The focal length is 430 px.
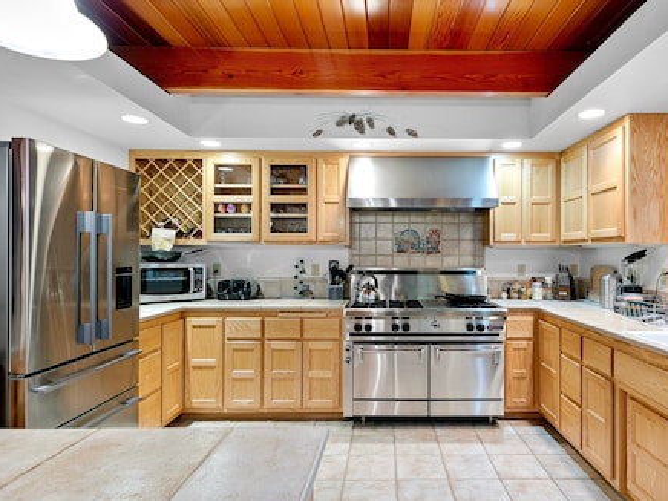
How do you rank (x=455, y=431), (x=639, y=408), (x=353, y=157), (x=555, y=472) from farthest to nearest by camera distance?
(x=353, y=157) > (x=455, y=431) > (x=555, y=472) > (x=639, y=408)

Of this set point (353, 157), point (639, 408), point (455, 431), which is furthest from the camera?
point (353, 157)

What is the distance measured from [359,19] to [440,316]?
200 cm

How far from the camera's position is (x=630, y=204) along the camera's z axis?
2385mm

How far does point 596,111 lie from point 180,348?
3.21 meters

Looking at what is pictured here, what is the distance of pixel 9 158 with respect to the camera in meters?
1.86

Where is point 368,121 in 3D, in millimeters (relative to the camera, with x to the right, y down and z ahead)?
(272, -947, 3180)

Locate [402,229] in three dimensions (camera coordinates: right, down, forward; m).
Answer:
(0.62, -0.19, 3.77)

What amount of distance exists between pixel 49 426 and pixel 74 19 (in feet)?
5.11

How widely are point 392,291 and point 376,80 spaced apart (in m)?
1.75

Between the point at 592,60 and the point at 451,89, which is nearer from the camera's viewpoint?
the point at 592,60

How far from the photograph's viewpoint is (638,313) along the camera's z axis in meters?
2.49

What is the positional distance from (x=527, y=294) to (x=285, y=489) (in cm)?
343

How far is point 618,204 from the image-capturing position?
2467 mm

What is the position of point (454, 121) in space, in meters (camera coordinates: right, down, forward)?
(0.90, -0.95, 3.12)

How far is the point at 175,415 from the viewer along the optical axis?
10.8ft

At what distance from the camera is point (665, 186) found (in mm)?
2373

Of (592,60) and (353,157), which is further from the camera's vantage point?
(353,157)

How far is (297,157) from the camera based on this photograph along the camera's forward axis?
3.60m

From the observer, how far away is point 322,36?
2589 mm

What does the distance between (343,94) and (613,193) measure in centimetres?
184

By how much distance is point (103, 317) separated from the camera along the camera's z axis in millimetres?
2265

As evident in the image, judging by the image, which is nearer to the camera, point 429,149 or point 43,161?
point 43,161
